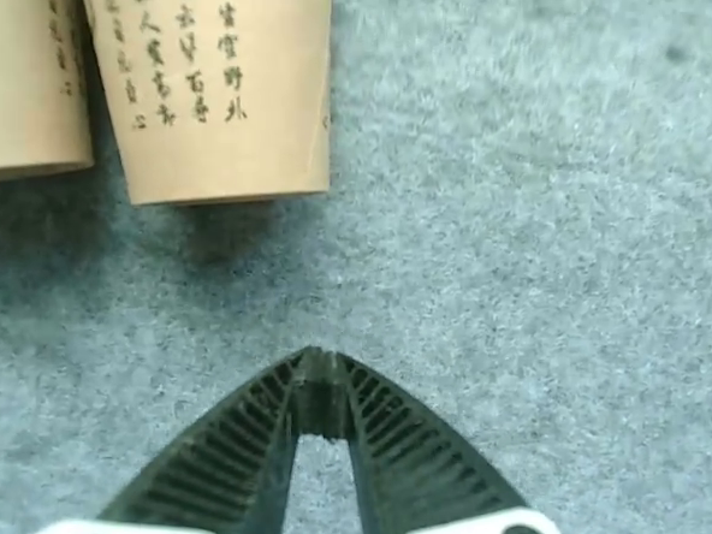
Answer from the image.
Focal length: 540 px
**Please report the distance between the lens and the spot at pixel <191, 304>.
(1) 92 millimetres (2) 172 millimetres**
2

**Range to the spot at pixel <405, 124>?
(1) 181 millimetres (2) 65 millimetres (3) 39 millimetres (4) 108 millimetres**
1

**Depth of the spot at pixel <120, 237> from the viewer?
(1) 275 millimetres (2) 170 millimetres**
2

**I want to know how far the spot at pixel <313, 409> is from the camera.
(1) 118 millimetres (2) 214 millimetres (3) 65 millimetres**
1

**Is the spot at pixel <220, 460> nearer the camera than the spot at pixel <695, 491>, or is it the reverse?
(1) the spot at pixel <695, 491> (2) the spot at pixel <220, 460>**
2

